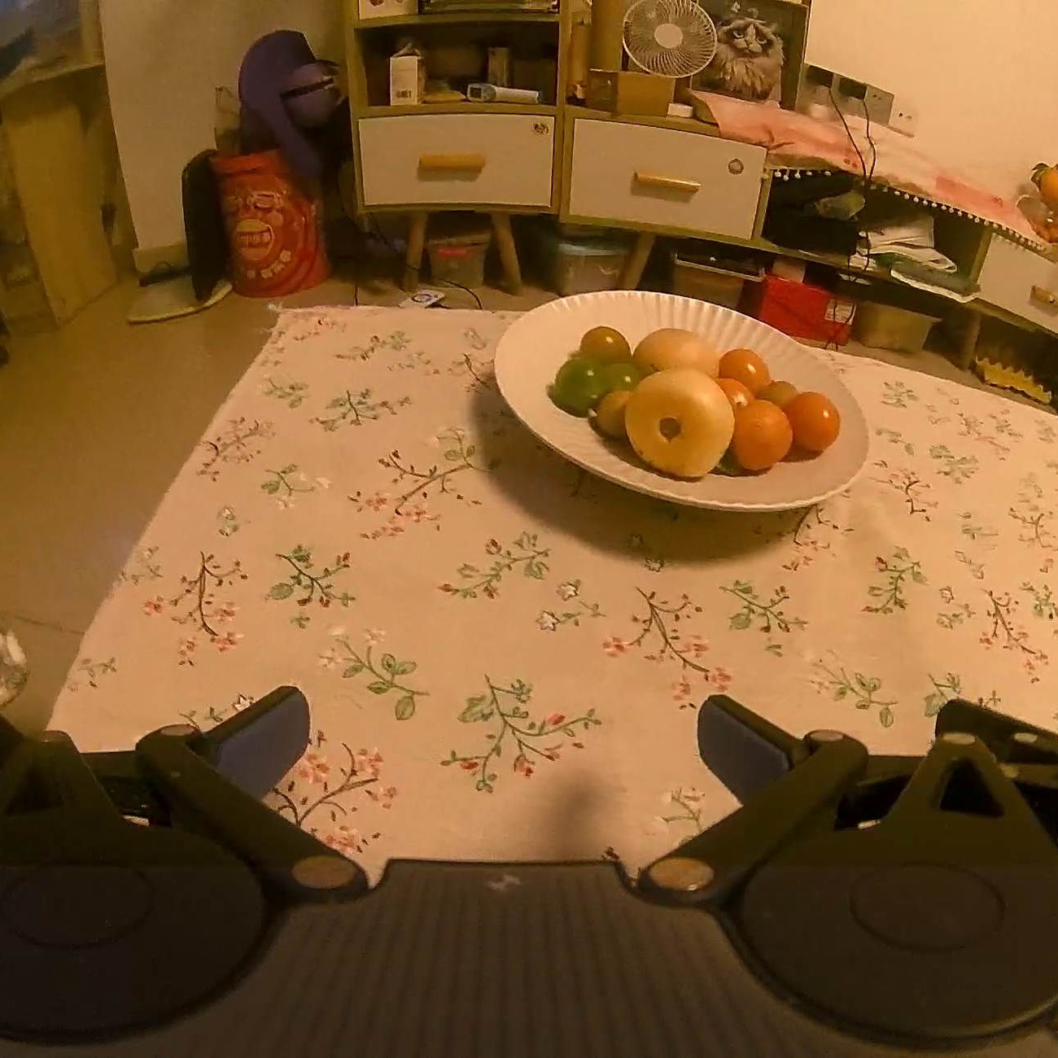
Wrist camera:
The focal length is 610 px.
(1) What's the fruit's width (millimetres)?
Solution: 51 mm.
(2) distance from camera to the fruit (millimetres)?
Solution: 255 mm.
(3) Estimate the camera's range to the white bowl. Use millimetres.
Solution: 320 mm.
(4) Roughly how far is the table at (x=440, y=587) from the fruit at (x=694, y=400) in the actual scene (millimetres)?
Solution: 140 mm.
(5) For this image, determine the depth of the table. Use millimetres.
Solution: 259 mm.
